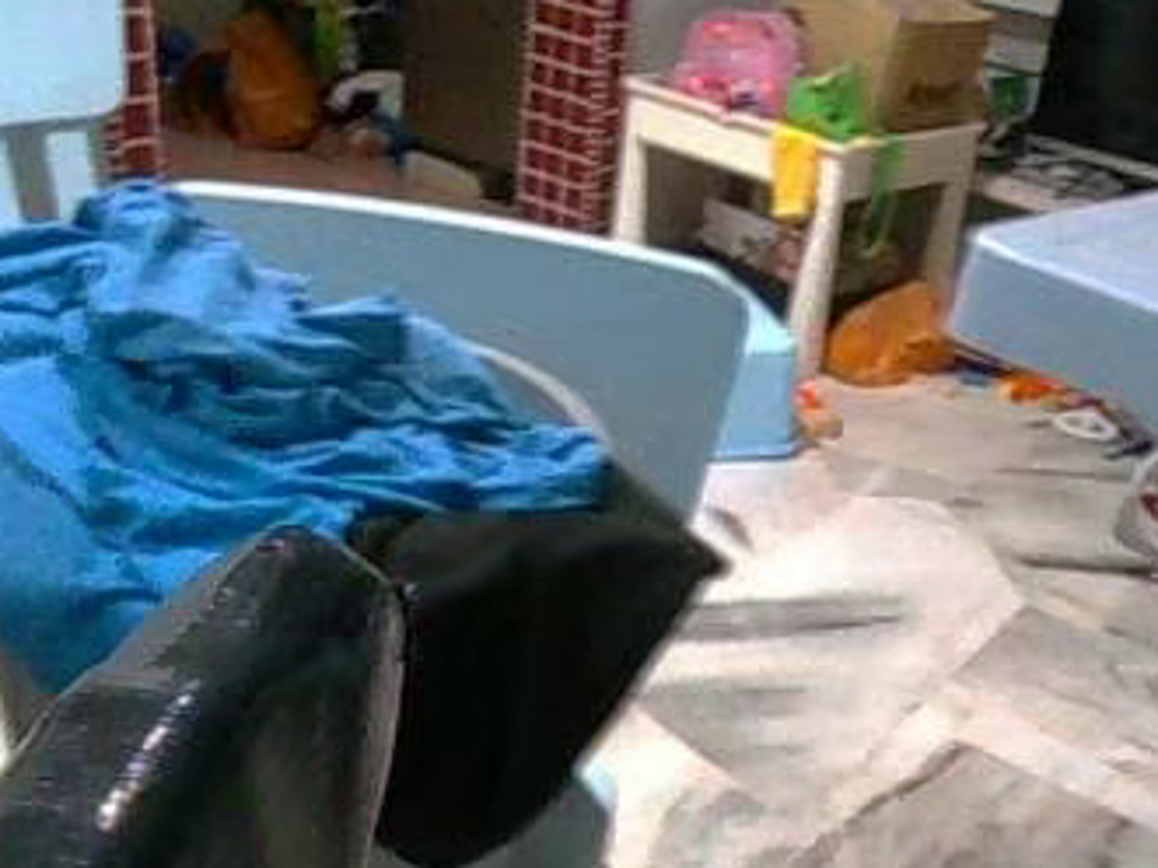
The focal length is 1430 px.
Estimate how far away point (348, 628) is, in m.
0.087
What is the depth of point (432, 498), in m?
0.606
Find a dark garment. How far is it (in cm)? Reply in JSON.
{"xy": [519, 635], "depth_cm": 58.1}
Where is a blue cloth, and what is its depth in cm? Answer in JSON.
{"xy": [169, 425], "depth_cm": 57.6}
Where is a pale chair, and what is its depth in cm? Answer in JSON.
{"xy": [558, 320], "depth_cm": 86.0}
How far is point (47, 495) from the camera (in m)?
0.546
